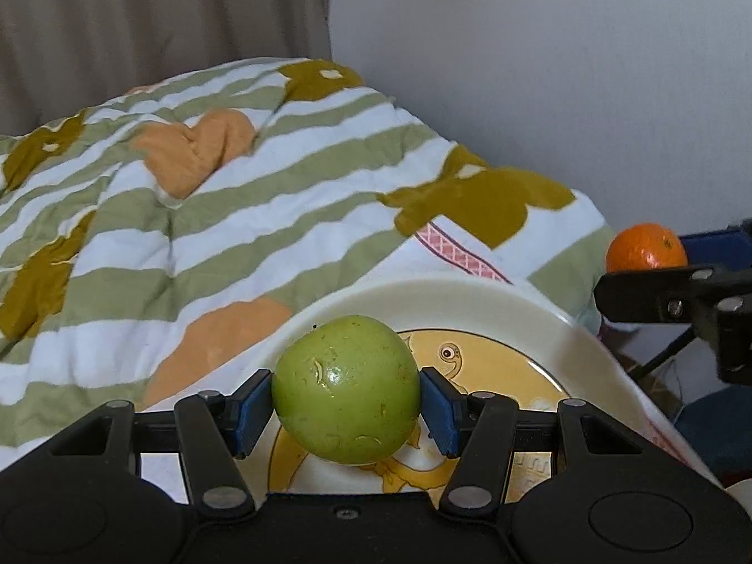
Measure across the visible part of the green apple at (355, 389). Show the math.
Physical size: about 4.9 cm
Edge pixels: (281, 423), (414, 363)
Size in pixels = sqrt((414 - 281)^2 + (423 - 363)^2) = 146 px
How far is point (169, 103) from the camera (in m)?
0.821
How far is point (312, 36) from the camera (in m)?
1.087
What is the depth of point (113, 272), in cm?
44.8
